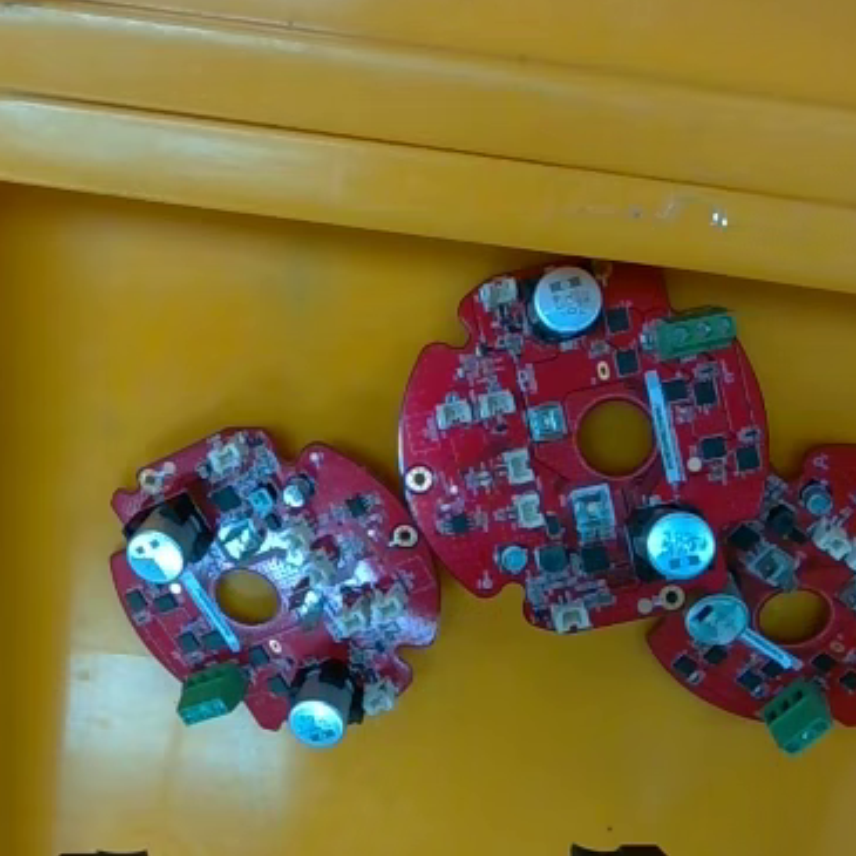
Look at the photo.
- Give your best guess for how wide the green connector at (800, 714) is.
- 1.8 cm.
